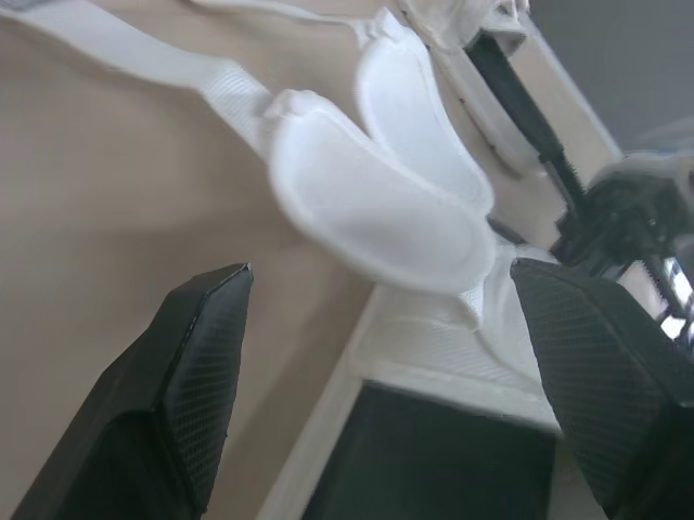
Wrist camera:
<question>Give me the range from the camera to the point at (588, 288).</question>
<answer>2.9 inches</answer>
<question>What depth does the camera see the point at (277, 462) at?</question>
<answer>4.9 inches</answer>
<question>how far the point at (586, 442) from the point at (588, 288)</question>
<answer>1.0 inches</answer>
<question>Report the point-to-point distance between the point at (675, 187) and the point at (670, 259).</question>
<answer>1.6 inches</answer>
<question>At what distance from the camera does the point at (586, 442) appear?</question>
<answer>2.8 inches</answer>
